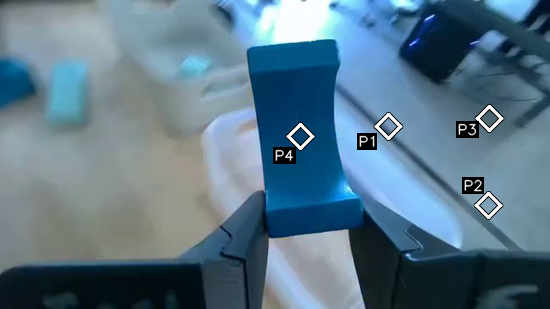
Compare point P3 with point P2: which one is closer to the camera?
Point P2.
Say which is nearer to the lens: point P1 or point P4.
Point P4.
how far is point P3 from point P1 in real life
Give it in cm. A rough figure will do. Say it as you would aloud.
One hundred eight centimetres.
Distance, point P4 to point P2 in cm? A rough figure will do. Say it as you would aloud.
Two hundred centimetres.
